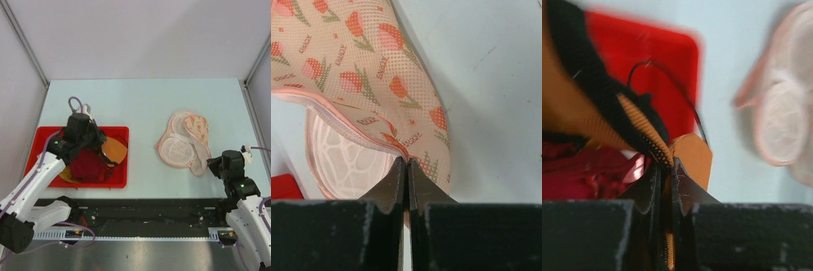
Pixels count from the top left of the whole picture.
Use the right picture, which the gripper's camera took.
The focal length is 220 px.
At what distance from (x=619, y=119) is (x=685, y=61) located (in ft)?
0.597

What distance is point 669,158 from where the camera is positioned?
0.124 meters

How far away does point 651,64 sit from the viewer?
12.41 inches

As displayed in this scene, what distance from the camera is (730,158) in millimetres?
410

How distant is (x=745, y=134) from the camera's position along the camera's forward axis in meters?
0.422

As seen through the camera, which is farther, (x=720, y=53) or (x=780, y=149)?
(x=780, y=149)

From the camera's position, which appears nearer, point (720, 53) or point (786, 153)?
point (720, 53)

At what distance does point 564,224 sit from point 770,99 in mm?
426

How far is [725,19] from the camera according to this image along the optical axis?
14.79 inches

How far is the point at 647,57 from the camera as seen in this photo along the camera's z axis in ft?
0.997

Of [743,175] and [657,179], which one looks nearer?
[657,179]

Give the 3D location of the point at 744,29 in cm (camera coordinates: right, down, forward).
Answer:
(12.1, -19.1, 39.7)

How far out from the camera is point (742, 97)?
1.324ft

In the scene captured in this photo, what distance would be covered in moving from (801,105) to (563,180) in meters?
0.426

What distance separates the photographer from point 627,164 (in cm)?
27.4

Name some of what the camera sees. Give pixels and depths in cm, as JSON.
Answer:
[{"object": "dark red garment", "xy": [543, 170], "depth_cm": 19.5}]

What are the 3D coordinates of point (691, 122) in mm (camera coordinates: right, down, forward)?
(17, -17, 275)

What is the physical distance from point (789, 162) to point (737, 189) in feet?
0.395
